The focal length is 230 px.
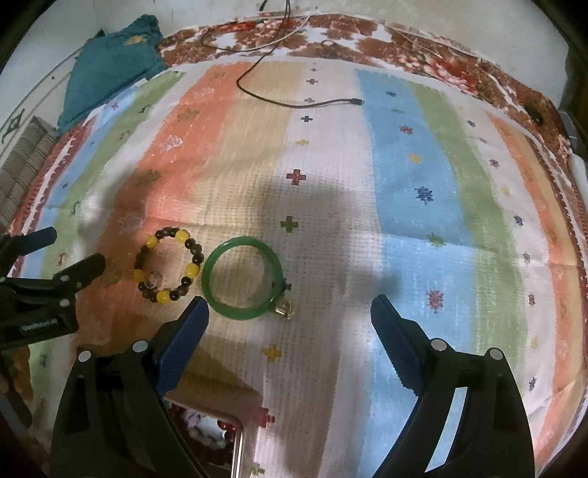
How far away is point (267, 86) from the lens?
12.50 inches

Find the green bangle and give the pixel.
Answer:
(243, 281)

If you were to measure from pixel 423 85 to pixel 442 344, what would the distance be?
0.524 metres

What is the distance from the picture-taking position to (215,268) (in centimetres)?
19.5

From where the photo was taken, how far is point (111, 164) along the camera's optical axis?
0.844 ft

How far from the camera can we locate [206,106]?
0.301 m

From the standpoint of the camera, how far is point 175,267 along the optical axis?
195 mm

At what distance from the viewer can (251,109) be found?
0.290m

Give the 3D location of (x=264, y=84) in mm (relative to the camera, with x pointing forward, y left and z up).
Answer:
(321, 51, 270)

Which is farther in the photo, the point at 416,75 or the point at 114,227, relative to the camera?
the point at 416,75

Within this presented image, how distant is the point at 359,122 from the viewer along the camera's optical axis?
0.892 feet

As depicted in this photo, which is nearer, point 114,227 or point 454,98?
point 114,227

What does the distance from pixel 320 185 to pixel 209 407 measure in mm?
211

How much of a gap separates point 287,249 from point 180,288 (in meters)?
0.106

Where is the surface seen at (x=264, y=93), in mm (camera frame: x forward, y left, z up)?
(307, 46, 236)

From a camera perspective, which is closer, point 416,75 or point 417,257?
point 417,257

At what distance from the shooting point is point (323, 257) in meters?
0.192

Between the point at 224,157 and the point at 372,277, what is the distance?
20.9 centimetres
